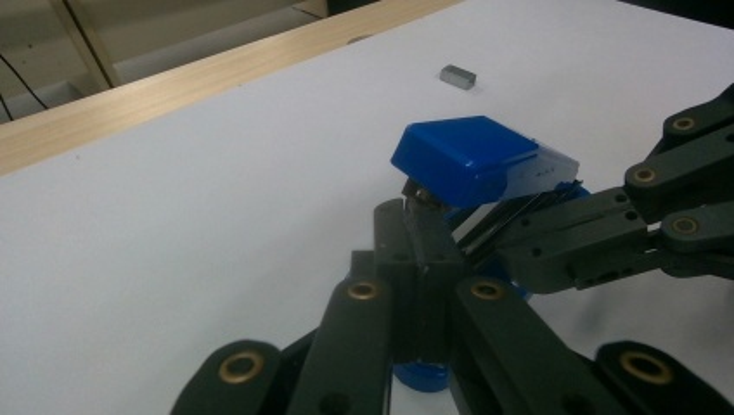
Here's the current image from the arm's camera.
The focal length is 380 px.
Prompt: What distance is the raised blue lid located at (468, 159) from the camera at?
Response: 84 millimeters

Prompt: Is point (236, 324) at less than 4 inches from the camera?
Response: No

